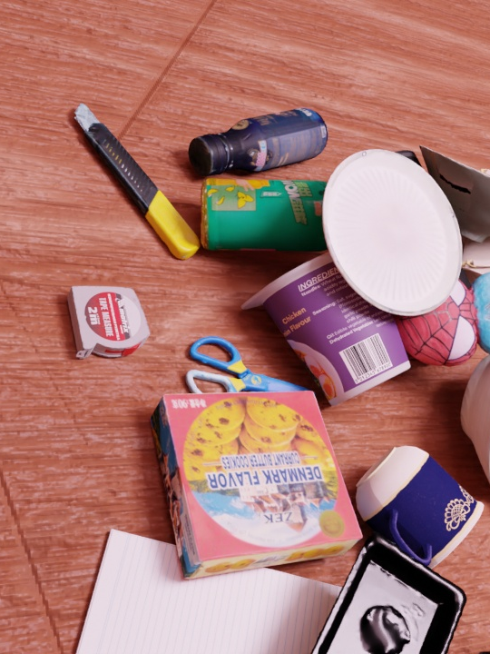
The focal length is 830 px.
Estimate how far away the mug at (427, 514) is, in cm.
71.5
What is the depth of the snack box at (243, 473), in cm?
68.1
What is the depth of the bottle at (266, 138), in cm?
87.4
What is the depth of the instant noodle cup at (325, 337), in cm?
77.4
